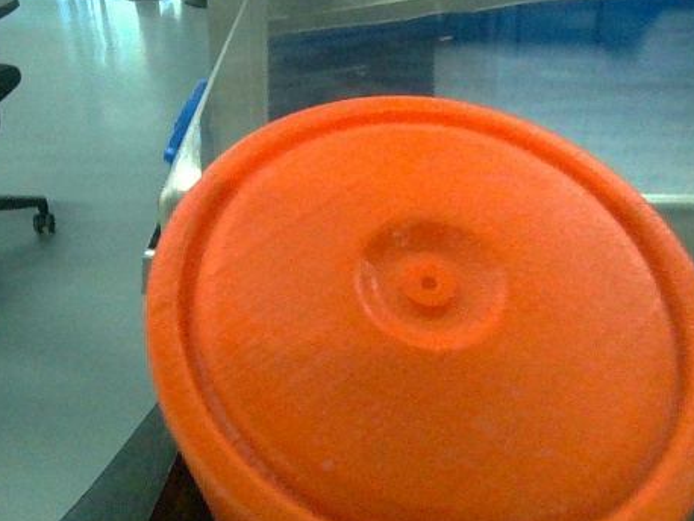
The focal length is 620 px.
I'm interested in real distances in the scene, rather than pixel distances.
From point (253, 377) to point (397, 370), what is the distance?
0.01 meters

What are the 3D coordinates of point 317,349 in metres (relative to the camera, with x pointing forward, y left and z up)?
(0.061, 0.003, -0.009)

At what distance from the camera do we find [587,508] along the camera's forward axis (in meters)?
0.06

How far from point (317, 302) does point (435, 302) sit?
0.46 inches

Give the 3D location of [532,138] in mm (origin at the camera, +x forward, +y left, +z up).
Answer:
(66, -20, 13)

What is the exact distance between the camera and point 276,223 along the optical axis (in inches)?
2.39

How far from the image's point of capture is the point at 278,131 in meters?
0.06

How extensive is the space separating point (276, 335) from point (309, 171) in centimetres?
1.7

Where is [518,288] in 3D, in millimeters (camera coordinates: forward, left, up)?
(62, -17, -3)

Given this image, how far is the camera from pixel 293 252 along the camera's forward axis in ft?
0.20

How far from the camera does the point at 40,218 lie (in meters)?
1.59

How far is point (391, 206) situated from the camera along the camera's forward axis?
0.06 meters

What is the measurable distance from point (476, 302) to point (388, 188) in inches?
0.56

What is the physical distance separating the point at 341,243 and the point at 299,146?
0.01m

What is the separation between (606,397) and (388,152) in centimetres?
3.2

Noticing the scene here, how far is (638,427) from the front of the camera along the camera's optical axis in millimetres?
61

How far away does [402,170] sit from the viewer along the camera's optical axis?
0.06 meters

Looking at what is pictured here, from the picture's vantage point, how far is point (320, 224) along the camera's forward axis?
0.200ft
